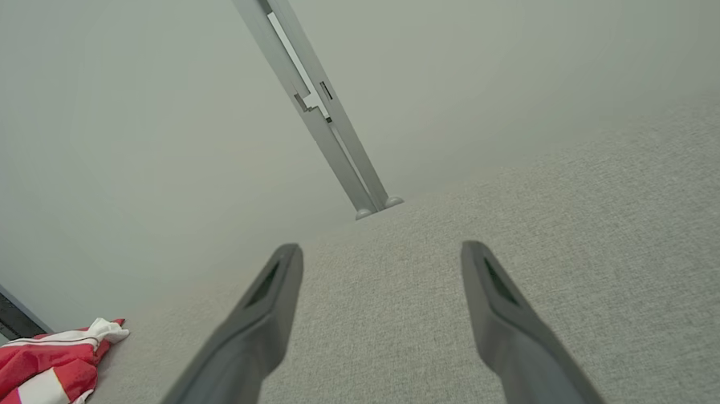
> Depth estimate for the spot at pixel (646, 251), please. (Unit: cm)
24.3 centimetres
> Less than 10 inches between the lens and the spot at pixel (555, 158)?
no
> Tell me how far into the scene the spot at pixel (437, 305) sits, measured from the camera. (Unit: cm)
28.7 centimetres
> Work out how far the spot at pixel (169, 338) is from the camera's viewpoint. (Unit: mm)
454 millimetres
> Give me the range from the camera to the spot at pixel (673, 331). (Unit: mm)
194 millimetres
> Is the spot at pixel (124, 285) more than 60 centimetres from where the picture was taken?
yes
